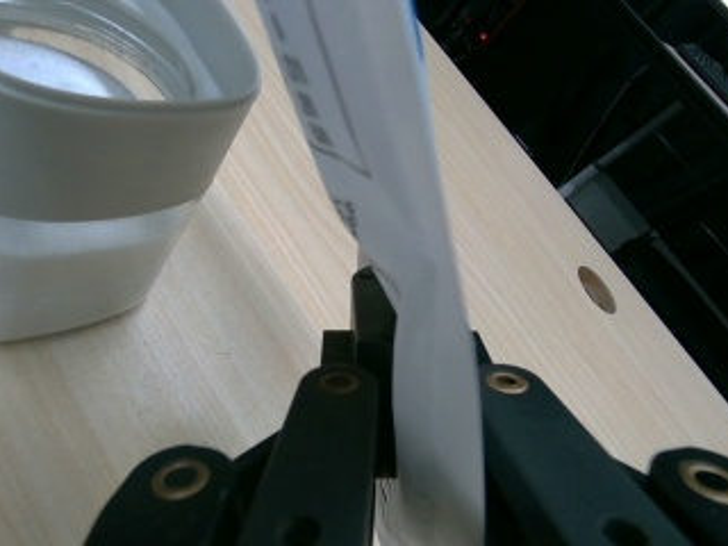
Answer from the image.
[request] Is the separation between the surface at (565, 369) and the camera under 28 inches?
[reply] yes
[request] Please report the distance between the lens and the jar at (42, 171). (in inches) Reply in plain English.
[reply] Roughly 3.8 inches.
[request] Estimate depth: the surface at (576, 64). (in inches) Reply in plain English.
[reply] It's about 64.5 inches away.
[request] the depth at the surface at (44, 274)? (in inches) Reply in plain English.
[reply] I'd estimate 5.0 inches.
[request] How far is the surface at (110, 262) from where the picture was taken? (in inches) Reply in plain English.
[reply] I'd say 5.5 inches.
